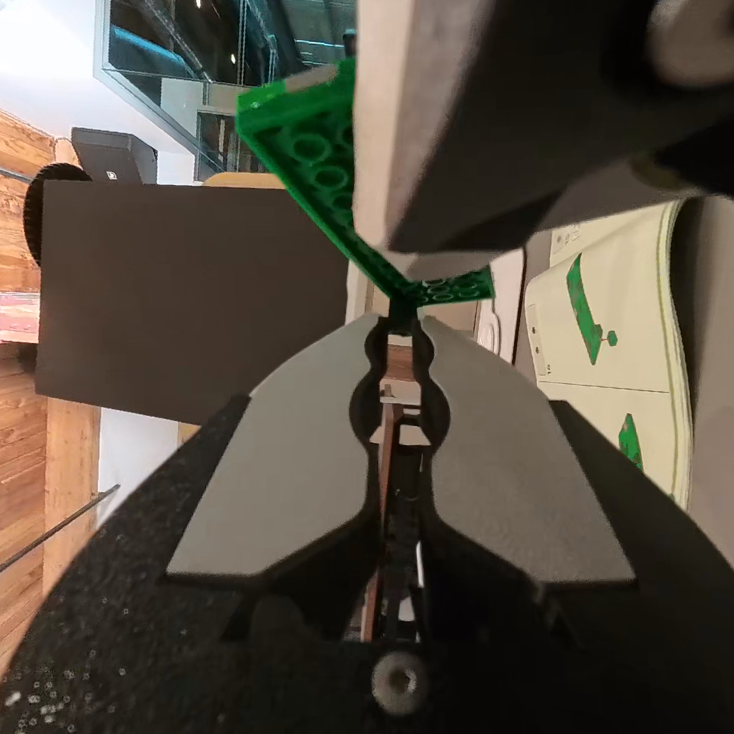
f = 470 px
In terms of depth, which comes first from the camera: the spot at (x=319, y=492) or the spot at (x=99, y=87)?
The spot at (x=319, y=492) is closer.
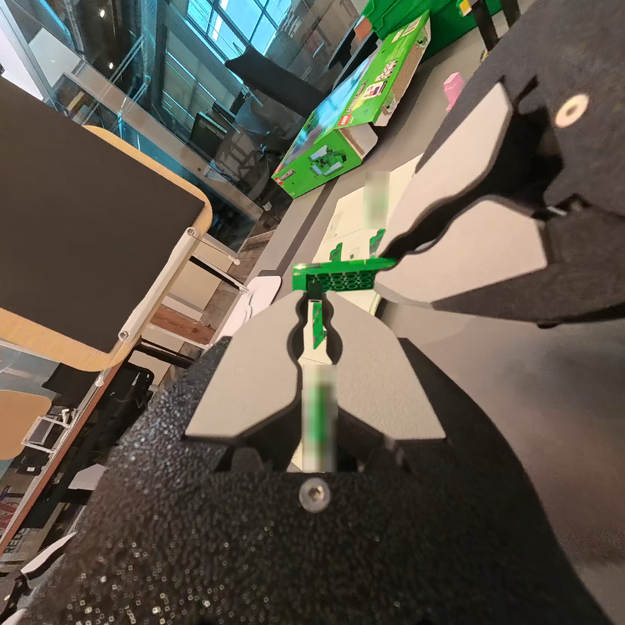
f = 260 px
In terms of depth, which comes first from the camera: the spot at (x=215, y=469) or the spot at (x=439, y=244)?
The spot at (x=215, y=469) is closer.
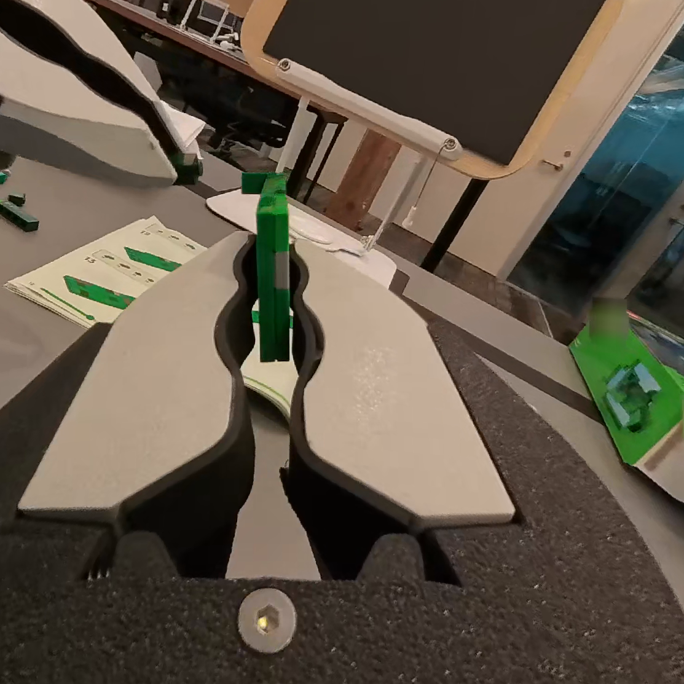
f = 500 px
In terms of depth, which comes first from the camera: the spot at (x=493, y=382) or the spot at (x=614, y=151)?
The spot at (x=493, y=382) is closer.
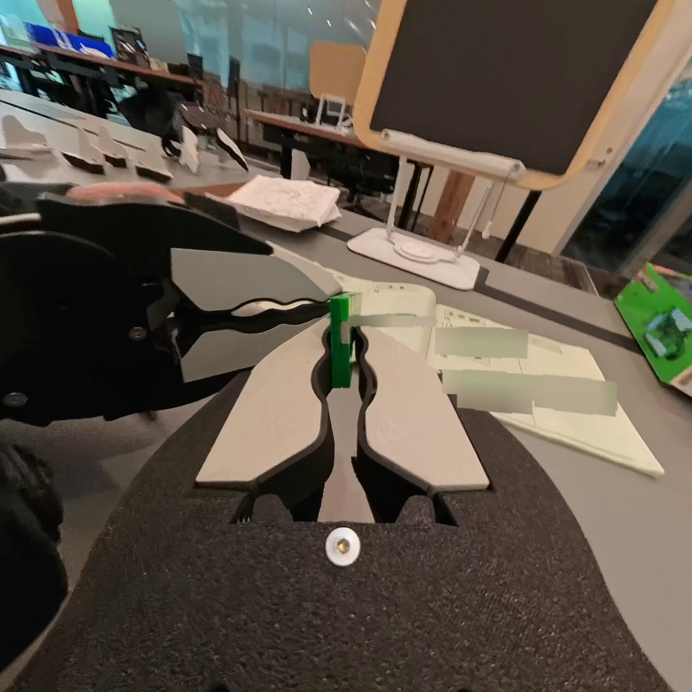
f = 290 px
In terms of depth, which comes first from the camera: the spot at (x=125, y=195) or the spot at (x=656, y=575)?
The spot at (x=125, y=195) is closer.
